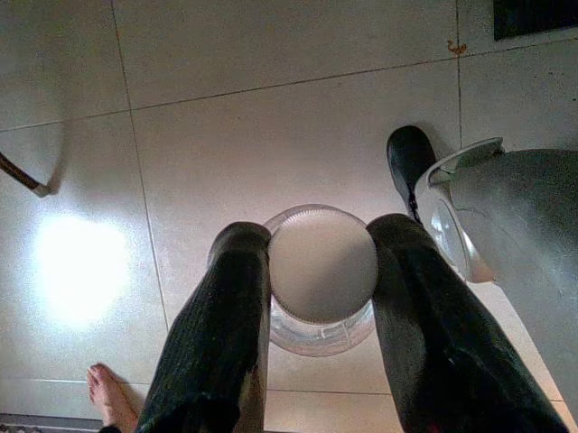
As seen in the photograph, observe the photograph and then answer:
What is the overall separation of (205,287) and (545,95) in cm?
65.1

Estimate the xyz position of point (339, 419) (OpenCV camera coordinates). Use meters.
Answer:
(0.096, 0.394, 0.720)

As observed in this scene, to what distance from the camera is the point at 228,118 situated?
659 millimetres

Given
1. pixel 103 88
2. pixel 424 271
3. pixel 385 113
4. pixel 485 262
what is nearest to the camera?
pixel 424 271

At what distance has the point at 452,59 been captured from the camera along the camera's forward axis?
0.56 m

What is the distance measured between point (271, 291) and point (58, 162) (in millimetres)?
828

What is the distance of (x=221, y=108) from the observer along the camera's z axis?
65.7 cm

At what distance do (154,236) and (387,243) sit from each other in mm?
724

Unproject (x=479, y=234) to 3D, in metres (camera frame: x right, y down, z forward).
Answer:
(0.114, 0.010, 0.221)

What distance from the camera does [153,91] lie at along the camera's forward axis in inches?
26.57

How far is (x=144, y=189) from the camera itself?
737 millimetres

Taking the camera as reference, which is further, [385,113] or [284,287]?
[385,113]

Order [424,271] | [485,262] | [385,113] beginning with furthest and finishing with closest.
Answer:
1. [385,113]
2. [485,262]
3. [424,271]

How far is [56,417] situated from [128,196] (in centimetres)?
59.3

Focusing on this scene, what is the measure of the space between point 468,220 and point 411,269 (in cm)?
19.1

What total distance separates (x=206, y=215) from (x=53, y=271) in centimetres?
38.3

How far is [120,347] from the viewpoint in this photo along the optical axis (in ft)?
2.66

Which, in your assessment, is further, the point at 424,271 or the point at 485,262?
the point at 485,262

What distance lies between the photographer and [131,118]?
27.77 inches

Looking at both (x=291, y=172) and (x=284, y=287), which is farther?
(x=291, y=172)

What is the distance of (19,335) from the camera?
857 mm

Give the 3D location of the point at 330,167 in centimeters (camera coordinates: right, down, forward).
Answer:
(6.9, -8.8, 63.6)

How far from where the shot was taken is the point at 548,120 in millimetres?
552
